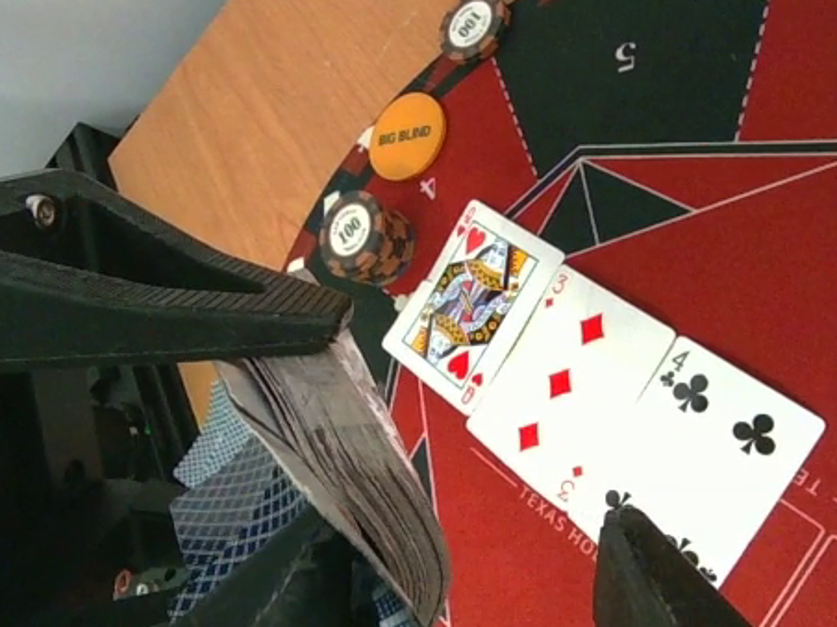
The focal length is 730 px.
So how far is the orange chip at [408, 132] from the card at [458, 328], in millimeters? about 113 millimeters
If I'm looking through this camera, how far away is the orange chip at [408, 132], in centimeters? about 38.2 centimeters
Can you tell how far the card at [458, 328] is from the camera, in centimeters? about 33.8 centimeters
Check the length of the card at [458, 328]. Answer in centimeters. about 8.5 centimeters
